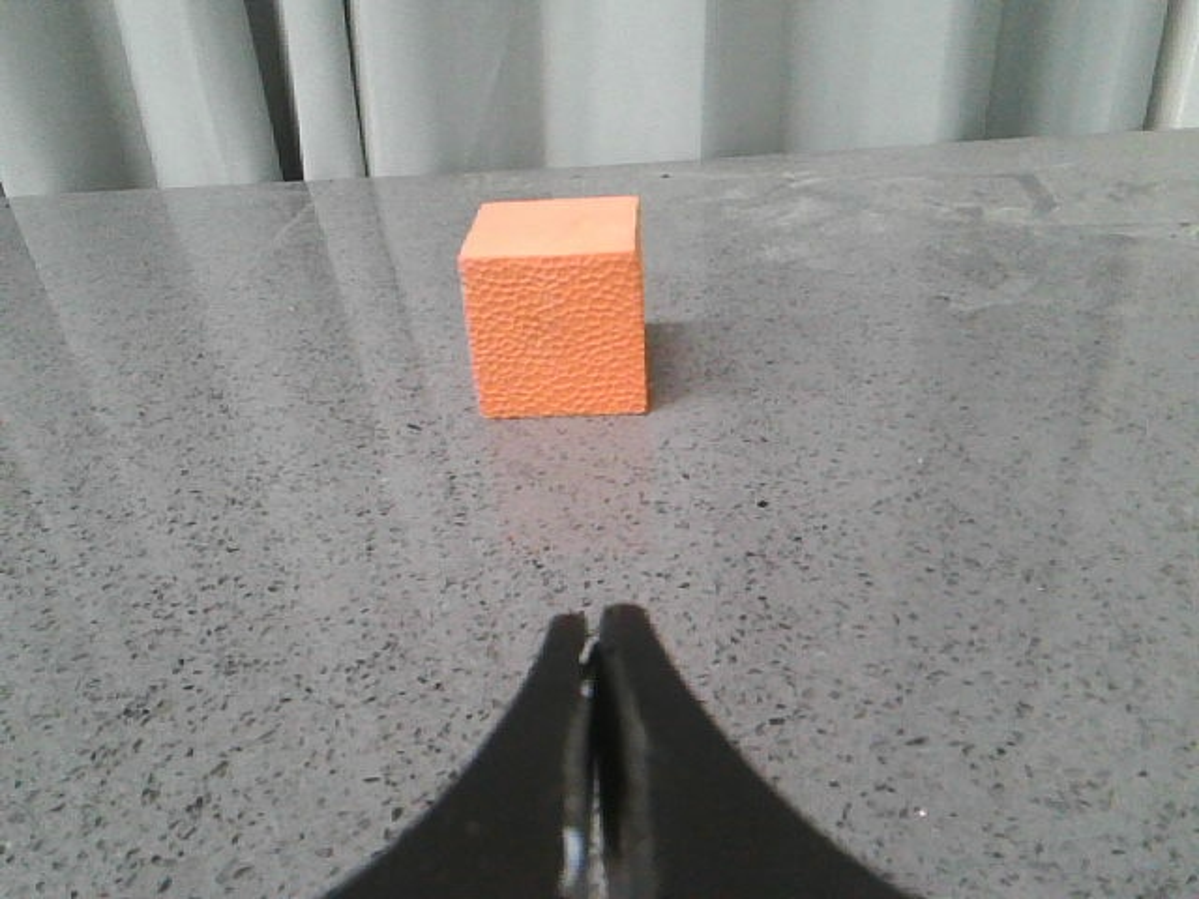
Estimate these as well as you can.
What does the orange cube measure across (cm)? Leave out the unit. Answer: 6
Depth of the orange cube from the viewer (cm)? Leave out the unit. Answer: 30
